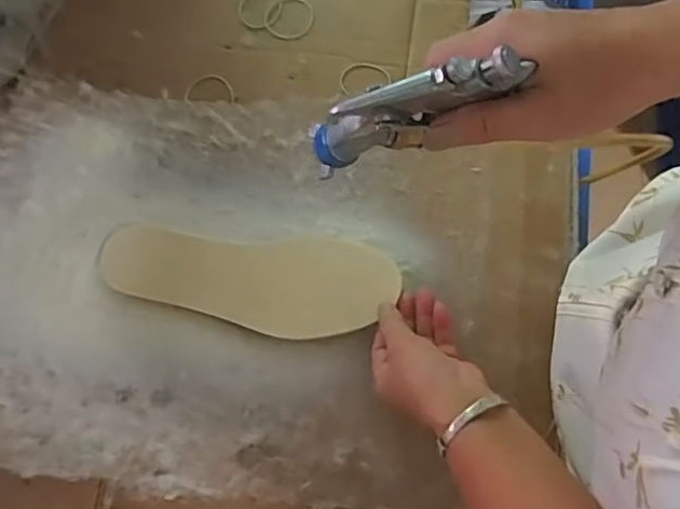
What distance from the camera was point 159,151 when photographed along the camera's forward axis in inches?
23.94

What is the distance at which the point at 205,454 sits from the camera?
54.1 cm

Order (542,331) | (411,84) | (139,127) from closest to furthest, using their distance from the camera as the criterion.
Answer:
(411,84), (542,331), (139,127)

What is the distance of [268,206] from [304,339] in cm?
13.2

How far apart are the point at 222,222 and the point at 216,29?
225 millimetres

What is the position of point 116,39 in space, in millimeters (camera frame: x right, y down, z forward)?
(-244, -238, 679)

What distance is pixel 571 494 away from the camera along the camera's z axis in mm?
368

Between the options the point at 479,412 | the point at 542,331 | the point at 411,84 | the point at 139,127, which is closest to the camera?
the point at 411,84

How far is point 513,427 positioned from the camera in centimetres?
41.1

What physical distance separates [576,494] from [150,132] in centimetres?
48.7

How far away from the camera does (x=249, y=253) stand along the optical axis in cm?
57.0

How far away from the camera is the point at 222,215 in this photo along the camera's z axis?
583 mm

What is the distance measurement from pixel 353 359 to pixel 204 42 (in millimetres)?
371

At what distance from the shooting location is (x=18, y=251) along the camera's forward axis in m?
0.590

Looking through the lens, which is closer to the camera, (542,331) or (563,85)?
(563,85)

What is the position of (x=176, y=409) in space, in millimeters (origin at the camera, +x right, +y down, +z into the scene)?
(-137, 130, 552)

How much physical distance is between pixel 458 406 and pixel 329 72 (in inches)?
14.34

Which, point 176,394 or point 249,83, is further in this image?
point 249,83

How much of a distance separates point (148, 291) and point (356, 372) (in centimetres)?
20.0

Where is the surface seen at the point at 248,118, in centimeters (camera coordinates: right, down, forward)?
(-8.8, -13.6, 60.1)

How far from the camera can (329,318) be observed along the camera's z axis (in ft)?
1.778

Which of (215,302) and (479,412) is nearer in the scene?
(479,412)

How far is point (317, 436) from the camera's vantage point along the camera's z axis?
0.535m
